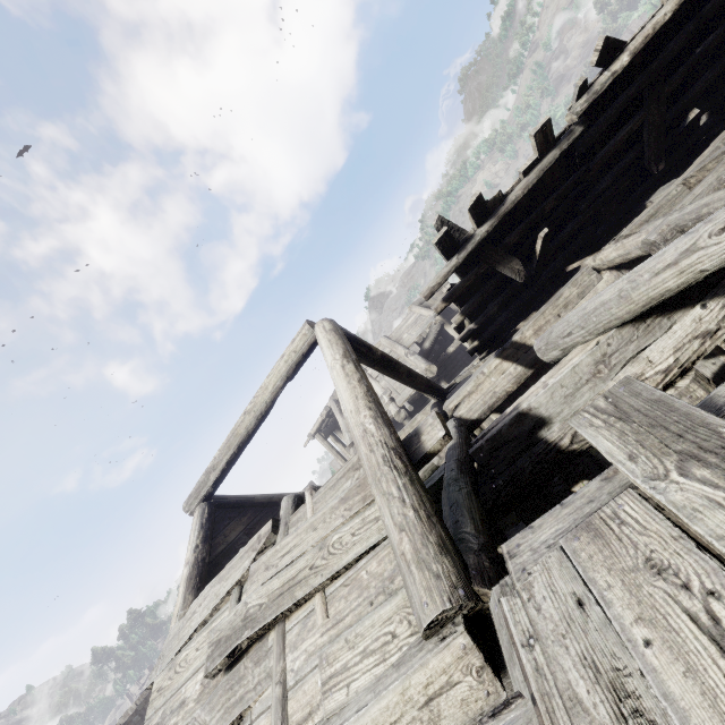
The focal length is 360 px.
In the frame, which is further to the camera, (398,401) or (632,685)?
(398,401)

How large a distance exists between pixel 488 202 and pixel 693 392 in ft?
14.9

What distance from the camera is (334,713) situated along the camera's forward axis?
2.56 meters

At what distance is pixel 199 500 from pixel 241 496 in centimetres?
102

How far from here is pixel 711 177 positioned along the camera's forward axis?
5.24 metres

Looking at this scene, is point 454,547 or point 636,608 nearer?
point 636,608

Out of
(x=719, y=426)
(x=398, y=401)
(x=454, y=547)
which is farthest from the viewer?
(x=398, y=401)

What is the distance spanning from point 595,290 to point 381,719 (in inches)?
319

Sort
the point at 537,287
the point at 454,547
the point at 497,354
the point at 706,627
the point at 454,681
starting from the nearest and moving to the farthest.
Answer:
the point at 706,627, the point at 454,681, the point at 454,547, the point at 497,354, the point at 537,287

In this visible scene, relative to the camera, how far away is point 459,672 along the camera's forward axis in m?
2.14

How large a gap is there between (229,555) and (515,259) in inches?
330

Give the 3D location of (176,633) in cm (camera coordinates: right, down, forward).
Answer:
(-256, 372, 497)

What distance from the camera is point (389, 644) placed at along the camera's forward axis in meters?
2.56

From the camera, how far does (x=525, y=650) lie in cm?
177

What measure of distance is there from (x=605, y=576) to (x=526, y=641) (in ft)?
1.69

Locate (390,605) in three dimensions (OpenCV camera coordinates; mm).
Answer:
(209, 1829, 2729)

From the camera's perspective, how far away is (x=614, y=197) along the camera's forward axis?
850 centimetres

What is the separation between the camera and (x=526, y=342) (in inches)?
314

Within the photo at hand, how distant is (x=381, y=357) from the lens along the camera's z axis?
779 centimetres

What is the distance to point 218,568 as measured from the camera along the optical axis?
680cm

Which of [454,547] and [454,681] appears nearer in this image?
[454,681]

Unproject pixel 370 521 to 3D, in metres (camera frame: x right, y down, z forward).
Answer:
(0.08, 1.51, 3.44)

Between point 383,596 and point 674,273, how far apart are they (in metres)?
3.71
